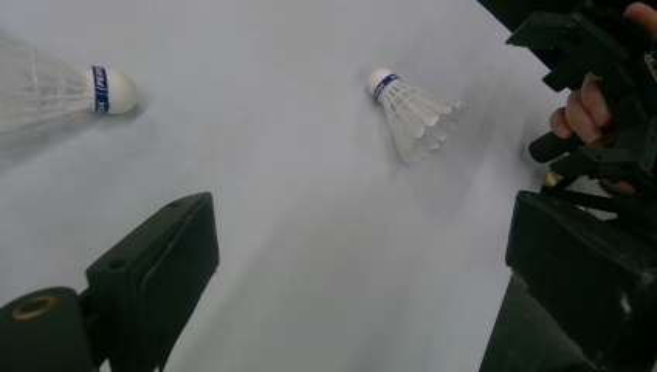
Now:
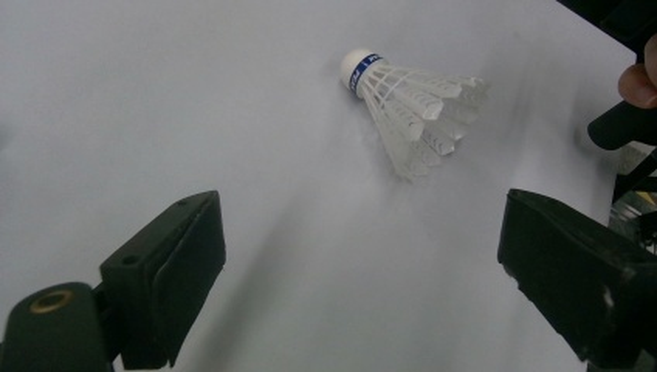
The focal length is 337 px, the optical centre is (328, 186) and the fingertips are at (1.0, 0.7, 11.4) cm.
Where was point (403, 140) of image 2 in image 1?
[410, 136]
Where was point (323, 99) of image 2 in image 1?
[353, 100]
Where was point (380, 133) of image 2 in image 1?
[391, 129]
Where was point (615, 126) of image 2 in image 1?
[549, 146]
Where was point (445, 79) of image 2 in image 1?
[441, 100]
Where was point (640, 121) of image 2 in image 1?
[563, 144]
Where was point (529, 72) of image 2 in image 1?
[496, 98]
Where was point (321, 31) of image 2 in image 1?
[354, 48]
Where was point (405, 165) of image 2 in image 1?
[406, 153]
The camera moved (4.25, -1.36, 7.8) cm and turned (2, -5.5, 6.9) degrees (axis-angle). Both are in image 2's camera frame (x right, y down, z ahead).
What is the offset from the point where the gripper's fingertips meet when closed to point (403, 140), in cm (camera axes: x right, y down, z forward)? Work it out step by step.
Same point in image 1: (410, 136)
Lens distortion: small
With the camera's turn undone = (410, 136) rotated by (-2, 5.5, -6.9) degrees = (438, 135)
Shift in x = 438 - 403 = 35 px
Pixels from centre = 438 - 328 = 110 px
Depth = (focal length * move right - pixels from centre * move ahead) / shift = (337 * 4.25 - 110 * 7.8) / 35 = (1432.25 - 858) / 35 = 574.25 / 35 = 16.4 cm
Right of the camera = (x - centre x) * depth / focal length = (403 - 328) * 16.4 / 337 = 3.6 cm
Down from the camera = (y - centre y) * depth / focal length = (140 - 186) * 16.4 / 337 = -2.2 cm
From the fingertips = (right, down, depth) - fingertips = (3.6, -2.2, 16.4) - (1.0, 0.7, 11.4) = (2.6, -2.9, 5.0) cm
Between the fingers? no
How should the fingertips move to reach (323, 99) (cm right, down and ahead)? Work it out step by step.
Same point in image 1: (353, 100)
Lens distortion: small
With the camera's turn undone = (353, 100) rotated by (-2, 5.5, -6.9) degrees = (376, 107)
Shift in x = 376 - 323 = 53 px
Pixels from centre = 376 - 328 = 48 px
Depth = (focal length * move right - pixels from centre * move ahead) / shift = (337 * 4.25 - 48 * 7.8) / 53 = (1432.25 - 374.4) / 53 = 1057.85 / 53 = 20.0 cm
Right of the camera = (x - centre x) * depth / focal length = (323 - 328) * 20.0 / 337 = -0.3 cm
Down from the camera = (y - centre y) * depth / focal length = (99 - 186) * 20.0 / 337 = -5.2 cm
From the fingertips = (right, down, depth) - fingertips = (-0.3, -5.2, 20.0) - (1.0, 0.7, 11.4) = (-1.3, -5.9, 8.6) cm
Between the fingers? no
